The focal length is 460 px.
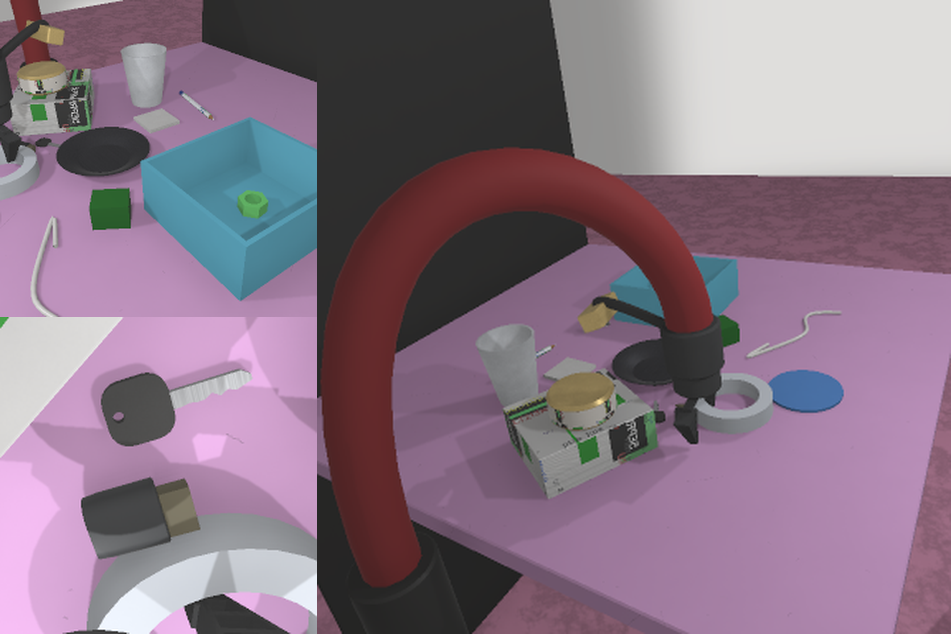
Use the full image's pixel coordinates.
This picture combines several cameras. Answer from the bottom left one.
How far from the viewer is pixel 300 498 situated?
7.36 inches

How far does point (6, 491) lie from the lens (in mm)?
168

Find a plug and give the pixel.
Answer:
[138,516]

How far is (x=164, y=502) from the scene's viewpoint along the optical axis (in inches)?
6.43

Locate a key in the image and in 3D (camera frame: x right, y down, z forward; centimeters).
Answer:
(156, 404), at (-0.1, -2.5, 15.9)

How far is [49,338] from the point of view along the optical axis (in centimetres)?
9.2

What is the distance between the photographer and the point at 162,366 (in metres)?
0.157

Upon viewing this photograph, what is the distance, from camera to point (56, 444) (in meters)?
0.163

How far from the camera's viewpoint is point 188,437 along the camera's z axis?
0.557ft
